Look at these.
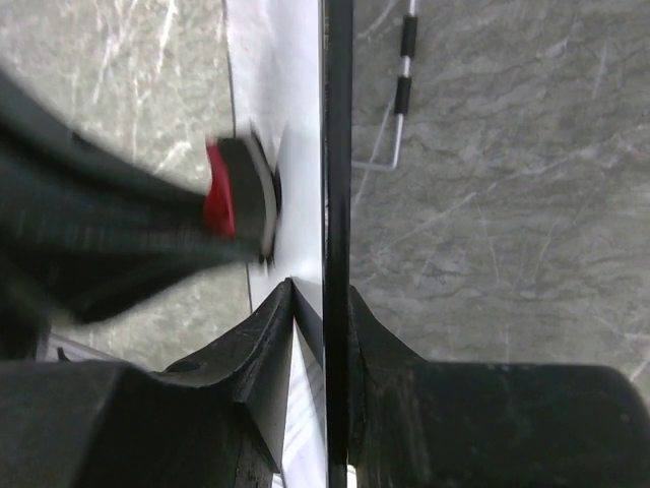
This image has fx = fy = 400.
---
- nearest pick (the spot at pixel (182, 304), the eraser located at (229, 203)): the eraser located at (229, 203)
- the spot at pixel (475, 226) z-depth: 29.0 centimeters
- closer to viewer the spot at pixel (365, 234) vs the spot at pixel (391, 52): the spot at pixel (391, 52)
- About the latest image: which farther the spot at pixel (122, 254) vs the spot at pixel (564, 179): the spot at pixel (564, 179)
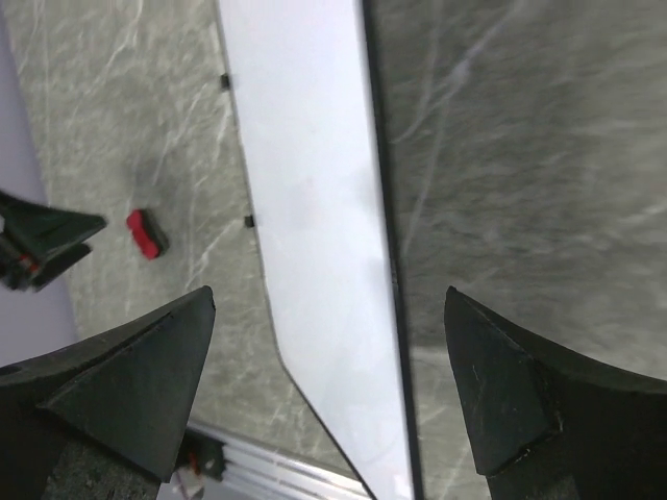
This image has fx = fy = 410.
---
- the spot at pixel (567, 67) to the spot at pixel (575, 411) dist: 31.3 centimeters
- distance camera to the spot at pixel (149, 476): 10.1 centimeters
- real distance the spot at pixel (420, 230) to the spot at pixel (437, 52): 15.4 centimeters
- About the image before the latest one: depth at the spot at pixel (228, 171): 13.9 centimeters
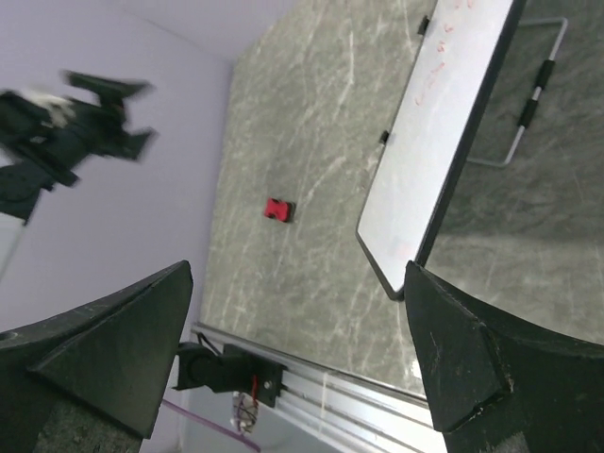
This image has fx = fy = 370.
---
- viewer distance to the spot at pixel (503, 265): 36.2 centimeters
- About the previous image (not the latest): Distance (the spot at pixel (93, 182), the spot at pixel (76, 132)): 8.1 centimeters
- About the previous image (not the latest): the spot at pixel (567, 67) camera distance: 30.0 centimeters
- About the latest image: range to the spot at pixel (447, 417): 10.1 centimeters
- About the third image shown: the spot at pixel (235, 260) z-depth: 79.8 centimeters
